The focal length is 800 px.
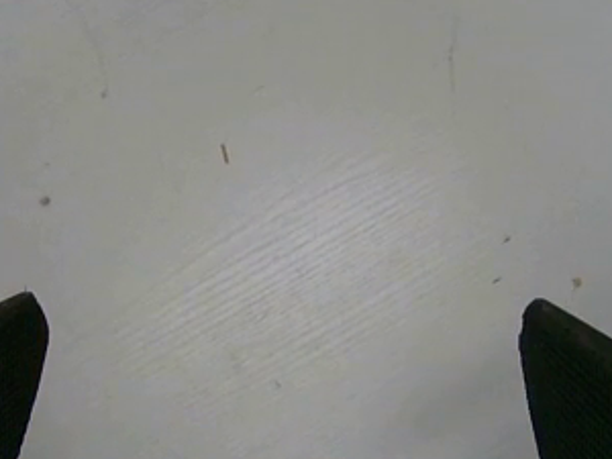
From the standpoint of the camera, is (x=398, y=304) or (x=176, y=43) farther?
(x=176, y=43)

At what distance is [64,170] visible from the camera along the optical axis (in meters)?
0.48

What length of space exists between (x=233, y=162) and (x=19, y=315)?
319 mm

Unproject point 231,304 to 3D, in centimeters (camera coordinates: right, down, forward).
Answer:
(-4.1, 4.1, 44.0)

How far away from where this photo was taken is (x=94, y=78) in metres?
0.49

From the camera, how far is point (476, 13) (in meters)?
0.44

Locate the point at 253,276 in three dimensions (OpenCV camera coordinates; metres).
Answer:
(-0.028, 0.026, 0.440)

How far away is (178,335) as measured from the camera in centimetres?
44.3

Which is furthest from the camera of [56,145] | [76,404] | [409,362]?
[56,145]

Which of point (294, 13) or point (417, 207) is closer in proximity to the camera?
point (417, 207)

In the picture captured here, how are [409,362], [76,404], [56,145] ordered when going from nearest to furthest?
1. [409,362]
2. [76,404]
3. [56,145]

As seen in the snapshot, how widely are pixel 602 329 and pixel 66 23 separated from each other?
14.22 inches

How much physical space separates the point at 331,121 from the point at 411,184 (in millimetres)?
58

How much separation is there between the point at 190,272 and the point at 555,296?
19.7cm

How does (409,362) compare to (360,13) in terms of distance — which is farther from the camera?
(360,13)

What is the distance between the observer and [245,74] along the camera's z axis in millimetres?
464

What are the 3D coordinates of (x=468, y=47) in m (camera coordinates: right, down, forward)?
(0.089, -0.099, 0.436)

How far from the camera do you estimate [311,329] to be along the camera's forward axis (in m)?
0.43

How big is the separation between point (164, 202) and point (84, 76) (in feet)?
0.32

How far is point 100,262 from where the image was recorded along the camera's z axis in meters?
0.46

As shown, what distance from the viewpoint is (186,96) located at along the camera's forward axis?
1.540ft

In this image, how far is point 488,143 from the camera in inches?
16.70

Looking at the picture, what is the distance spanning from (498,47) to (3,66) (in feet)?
1.00
